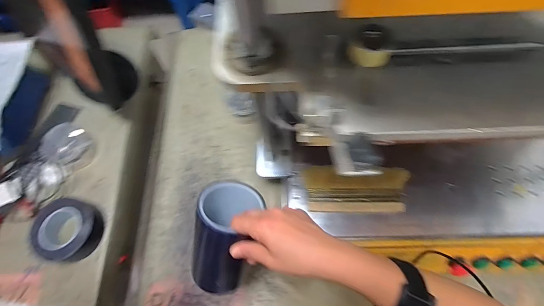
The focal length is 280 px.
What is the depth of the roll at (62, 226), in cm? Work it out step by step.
Edge pixels: (30, 230), (104, 229)
Physical size ≈ 16.2 cm
Size in the image = √((104 - 30)² + (230 - 229)²) = 74 px
Depth = focal length × physical size / size in the image = 280 × 16.2 / 74 = 61.3 cm
